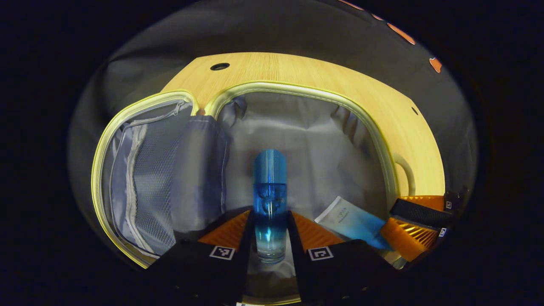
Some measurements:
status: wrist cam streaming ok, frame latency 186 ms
Need depth of the spot at pixel x=238, y=220 from the camera. [millimetres]
Answer:
115 millimetres
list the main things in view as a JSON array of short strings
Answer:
["blue bottle", "blue and white tube", "open case with grey lining", "mesh pocket", "wooden table", "gripper fingers"]
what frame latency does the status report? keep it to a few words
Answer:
186 ms
How far are the point located at x=306, y=91 and the wooden table located at x=297, y=70 from each other in millimetres?
Answer:
233 millimetres
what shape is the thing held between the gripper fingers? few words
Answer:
tall and cylindrical
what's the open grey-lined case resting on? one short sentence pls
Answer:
It's resting on a light wooden table.
Find the depth of the wooden table located at x=297, y=70. [millimetres]
Answer:
311 millimetres
